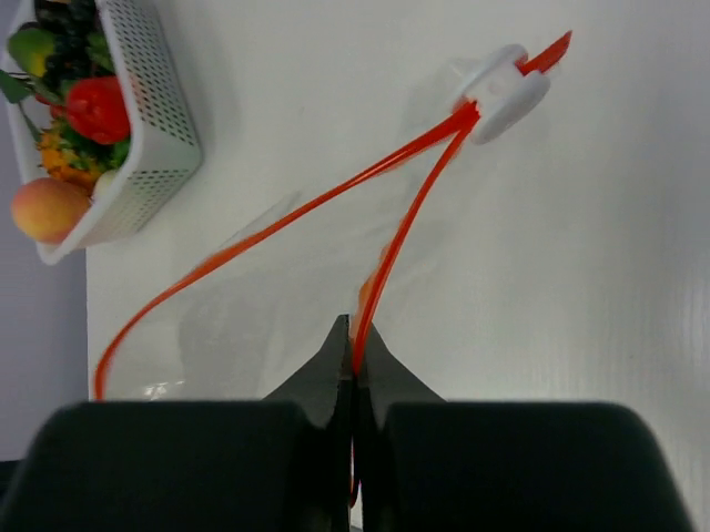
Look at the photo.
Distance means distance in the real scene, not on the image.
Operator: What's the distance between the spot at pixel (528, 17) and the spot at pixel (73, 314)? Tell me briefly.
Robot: 76.4cm or so.
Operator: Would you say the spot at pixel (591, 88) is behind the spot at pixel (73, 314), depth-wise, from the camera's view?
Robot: No.
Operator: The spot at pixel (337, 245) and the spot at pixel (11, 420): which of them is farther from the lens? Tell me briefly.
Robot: I'd go with the spot at pixel (11, 420).
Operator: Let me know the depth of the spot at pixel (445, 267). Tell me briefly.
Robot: Looks like 34.5cm.
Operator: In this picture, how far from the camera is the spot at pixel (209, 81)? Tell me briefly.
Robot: Estimated at 51.4cm.
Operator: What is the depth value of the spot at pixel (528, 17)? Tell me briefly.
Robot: 31.0cm, roughly.
